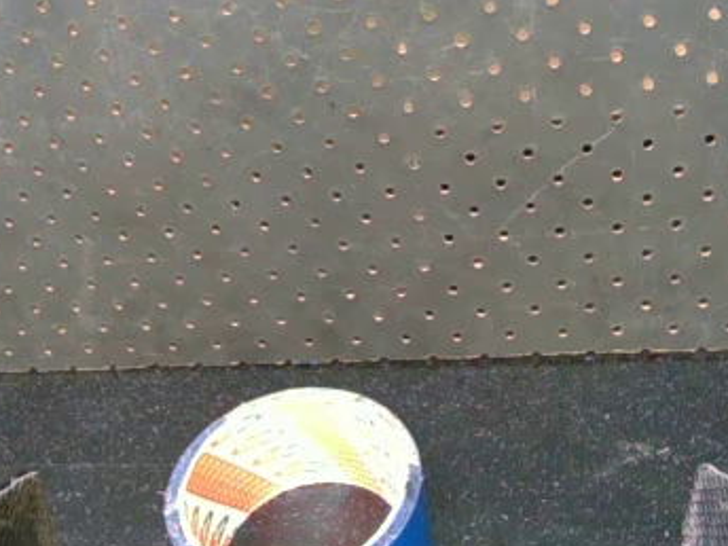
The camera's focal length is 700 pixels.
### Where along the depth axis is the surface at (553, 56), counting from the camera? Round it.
~29 centimetres

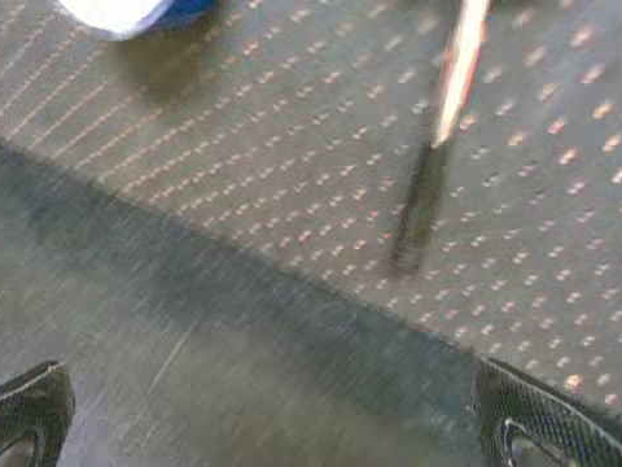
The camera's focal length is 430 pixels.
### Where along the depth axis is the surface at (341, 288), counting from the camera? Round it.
~33 centimetres

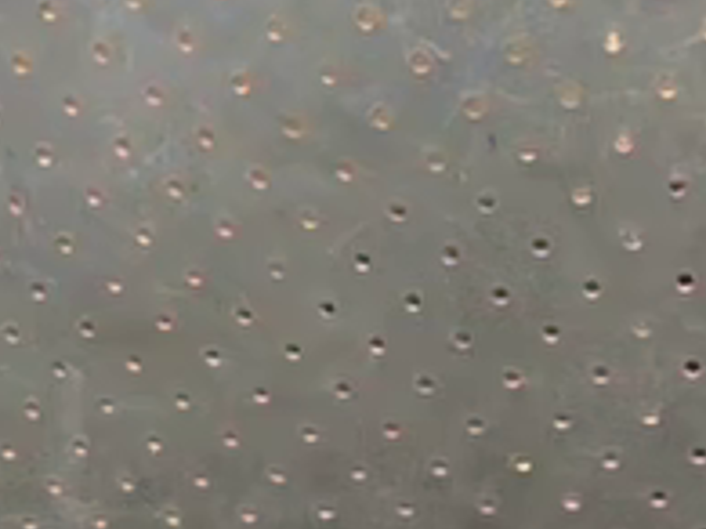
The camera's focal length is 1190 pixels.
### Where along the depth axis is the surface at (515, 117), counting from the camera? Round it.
~31 centimetres

